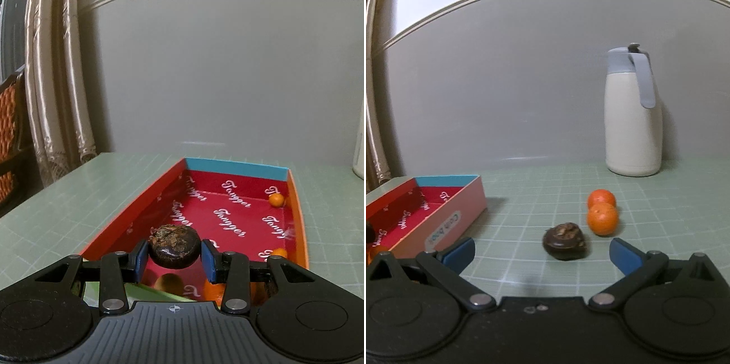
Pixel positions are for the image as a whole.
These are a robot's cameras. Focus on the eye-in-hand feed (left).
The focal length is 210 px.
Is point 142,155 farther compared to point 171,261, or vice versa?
point 142,155

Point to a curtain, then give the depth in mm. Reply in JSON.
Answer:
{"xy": [60, 92], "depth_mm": 560}

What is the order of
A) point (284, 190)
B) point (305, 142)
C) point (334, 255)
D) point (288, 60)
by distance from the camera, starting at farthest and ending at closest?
point (305, 142)
point (288, 60)
point (284, 190)
point (334, 255)

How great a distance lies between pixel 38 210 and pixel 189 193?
28.8 cm

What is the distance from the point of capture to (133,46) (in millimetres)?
536

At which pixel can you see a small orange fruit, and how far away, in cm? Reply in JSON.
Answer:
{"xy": [276, 199], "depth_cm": 29.2}

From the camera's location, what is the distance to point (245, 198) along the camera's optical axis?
12.97 inches

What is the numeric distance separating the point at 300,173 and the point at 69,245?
1.500 feet

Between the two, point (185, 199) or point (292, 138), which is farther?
point (292, 138)

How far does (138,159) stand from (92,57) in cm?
42.2

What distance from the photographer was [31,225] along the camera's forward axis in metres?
0.284

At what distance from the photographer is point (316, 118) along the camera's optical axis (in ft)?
1.481

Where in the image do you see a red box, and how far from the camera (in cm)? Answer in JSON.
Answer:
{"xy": [242, 170], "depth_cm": 31.9}

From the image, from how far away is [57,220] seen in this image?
0.983 feet

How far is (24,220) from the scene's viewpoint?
0.295m

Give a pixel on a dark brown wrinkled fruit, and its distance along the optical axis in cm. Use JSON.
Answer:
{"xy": [174, 246], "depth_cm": 13.7}

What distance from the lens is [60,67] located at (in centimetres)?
53.1

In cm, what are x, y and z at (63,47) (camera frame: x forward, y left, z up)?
(50.9, 39.0, 45.8)

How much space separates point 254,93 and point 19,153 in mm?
780

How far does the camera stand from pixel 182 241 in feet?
0.463

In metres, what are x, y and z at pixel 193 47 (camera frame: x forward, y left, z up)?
(0.488, -0.035, 0.369)
